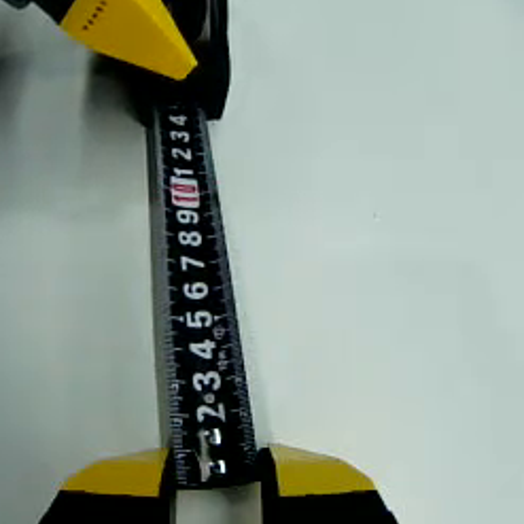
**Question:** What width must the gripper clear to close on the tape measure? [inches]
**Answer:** 0.9 inches

